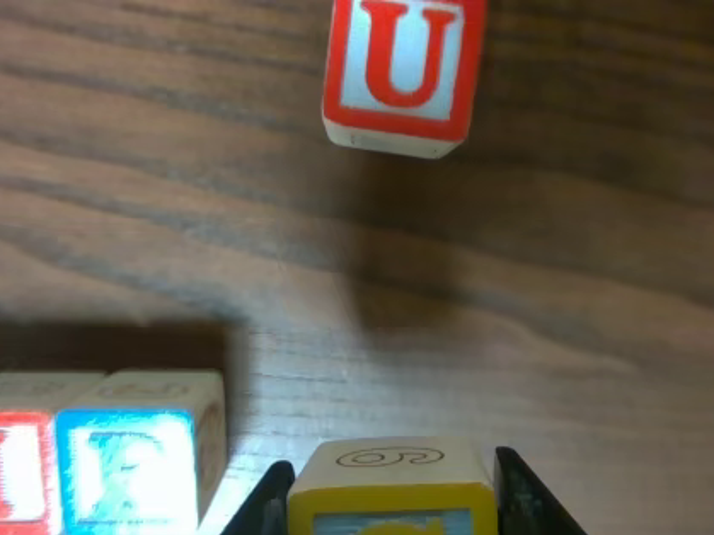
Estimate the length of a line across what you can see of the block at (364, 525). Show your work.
Real size ~ 2.9 cm
Edges: (288, 525), (496, 525)
Size in the image = 496 - 288 = 208 px
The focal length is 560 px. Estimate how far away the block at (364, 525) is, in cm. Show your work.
Distance = focal length * real size / size in the image = 560 * 2.9 / 208 = 7.8 cm
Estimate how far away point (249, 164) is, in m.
0.142
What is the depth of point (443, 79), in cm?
11.2
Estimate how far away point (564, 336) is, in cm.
15.2
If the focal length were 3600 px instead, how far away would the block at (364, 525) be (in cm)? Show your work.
Distance = focal length * real size / size in the image = 3600 * 2.9 / 208 = 50.2 cm
